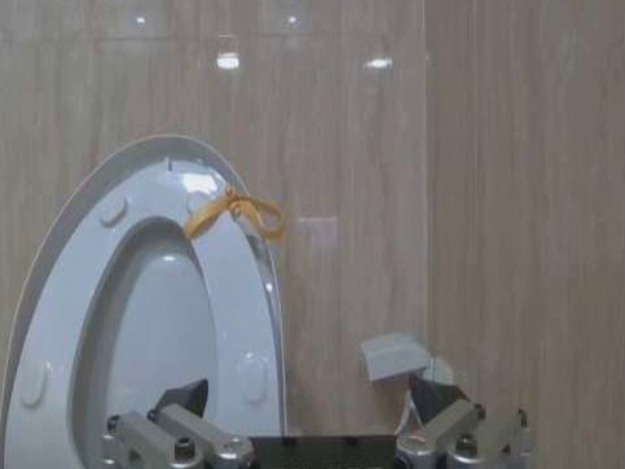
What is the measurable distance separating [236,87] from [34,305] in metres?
0.51

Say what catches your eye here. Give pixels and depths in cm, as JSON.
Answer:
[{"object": "lid", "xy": [58, 336], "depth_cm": 56.5}]

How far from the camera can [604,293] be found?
382 millimetres

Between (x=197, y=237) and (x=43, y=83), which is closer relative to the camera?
(x=197, y=237)

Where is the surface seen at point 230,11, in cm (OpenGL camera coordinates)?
(-17.5, 35.8, -91.3)

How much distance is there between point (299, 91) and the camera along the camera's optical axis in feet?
2.98

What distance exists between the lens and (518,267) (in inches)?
21.01

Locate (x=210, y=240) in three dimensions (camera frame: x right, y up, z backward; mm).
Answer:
(-149, -7, -608)

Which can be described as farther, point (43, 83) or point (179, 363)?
point (43, 83)

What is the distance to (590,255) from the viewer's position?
1.321 feet

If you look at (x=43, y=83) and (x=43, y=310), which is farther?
(x=43, y=83)

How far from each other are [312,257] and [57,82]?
61.5 cm

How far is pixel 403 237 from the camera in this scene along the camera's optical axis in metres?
0.89

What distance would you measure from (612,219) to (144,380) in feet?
1.92

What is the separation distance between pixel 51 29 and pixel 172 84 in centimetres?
27.7

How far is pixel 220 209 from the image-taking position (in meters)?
0.62

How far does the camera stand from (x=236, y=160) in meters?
0.90

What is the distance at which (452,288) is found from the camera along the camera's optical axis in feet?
2.48
